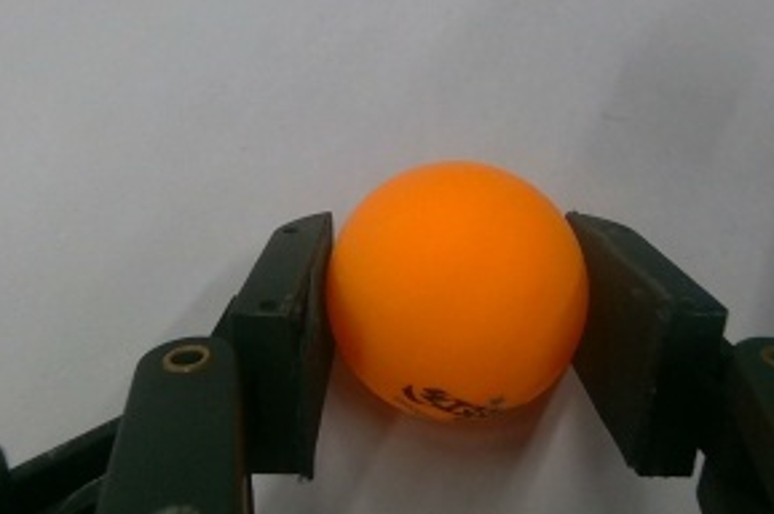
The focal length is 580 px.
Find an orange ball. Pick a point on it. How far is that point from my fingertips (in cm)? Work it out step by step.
Where the fingertips would meet: at (440, 264), depth ≈ 11.2 cm
Orange ball: at (456, 285), depth ≈ 6.7 cm
Ahead = object depth − fingertip depth = 6.7 − 11.2 = -4.5 cm
Right of the fingertips ≈ -0.2 cm
Down from the fingertips ≈ 0.2 cm
Distance = √(ahead² + right² + down²) = √((-4.5)² + (-0.2)² + 0.2²) = 4.5 cm
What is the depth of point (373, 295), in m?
0.070
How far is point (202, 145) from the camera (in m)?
0.130
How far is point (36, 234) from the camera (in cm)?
11.7
